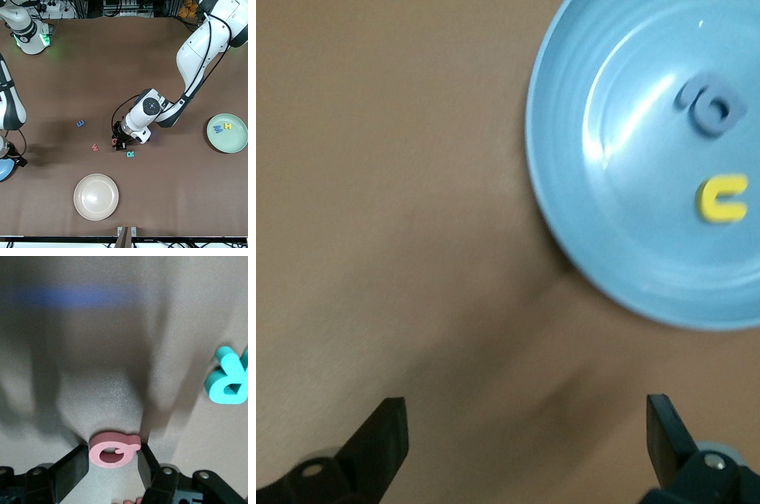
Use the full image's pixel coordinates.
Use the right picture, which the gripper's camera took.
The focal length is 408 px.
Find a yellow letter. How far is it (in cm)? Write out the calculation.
Position in the image: (707, 199)
Endpoints: (723, 174), (723, 223)
Span in the image = 223 - 174 = 49 px
Physical span ≈ 2.5 cm
Distance from the camera = focal length * physical span / span in the image = 408 * 2.5 / 49 = 20.8 cm
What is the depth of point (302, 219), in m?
0.212
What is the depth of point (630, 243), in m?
0.216
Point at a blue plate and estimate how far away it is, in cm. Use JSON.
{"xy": [637, 273], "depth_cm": 21.4}
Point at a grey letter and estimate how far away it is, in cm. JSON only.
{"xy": [710, 104], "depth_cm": 20.9}
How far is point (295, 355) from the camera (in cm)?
22.1
